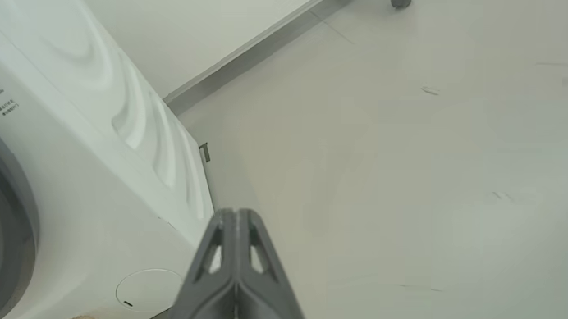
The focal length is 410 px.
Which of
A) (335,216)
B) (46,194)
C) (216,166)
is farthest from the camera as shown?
(216,166)

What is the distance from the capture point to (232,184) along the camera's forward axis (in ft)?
2.808

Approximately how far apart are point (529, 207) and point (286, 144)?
45.1 cm

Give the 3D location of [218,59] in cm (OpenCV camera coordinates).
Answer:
(-18.8, -28.0, 118.5)

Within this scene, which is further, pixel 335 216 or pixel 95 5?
pixel 95 5

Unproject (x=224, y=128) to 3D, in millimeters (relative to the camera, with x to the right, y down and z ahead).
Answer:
(-153, -79, 1043)

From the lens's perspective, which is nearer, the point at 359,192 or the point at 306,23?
the point at 359,192

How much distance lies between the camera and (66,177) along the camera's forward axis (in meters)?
0.463

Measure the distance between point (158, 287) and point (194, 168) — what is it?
0.320 metres

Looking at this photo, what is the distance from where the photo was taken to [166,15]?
1077 mm

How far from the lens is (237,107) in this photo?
108.8 cm

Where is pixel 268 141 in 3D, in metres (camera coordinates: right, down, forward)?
(-0.036, -0.038, 0.905)

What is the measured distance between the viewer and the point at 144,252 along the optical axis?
0.564 m

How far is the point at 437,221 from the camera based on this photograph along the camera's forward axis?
57.3 centimetres

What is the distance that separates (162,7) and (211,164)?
435mm

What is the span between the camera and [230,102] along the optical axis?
44.46 inches

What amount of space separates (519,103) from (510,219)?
0.681 feet

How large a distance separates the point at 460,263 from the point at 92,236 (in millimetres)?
472

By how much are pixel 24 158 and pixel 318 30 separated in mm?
881

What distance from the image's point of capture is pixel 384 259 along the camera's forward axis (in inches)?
22.19

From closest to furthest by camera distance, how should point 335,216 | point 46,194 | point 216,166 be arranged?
point 46,194 < point 335,216 < point 216,166

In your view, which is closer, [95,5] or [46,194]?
[46,194]

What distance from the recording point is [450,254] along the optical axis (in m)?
0.529
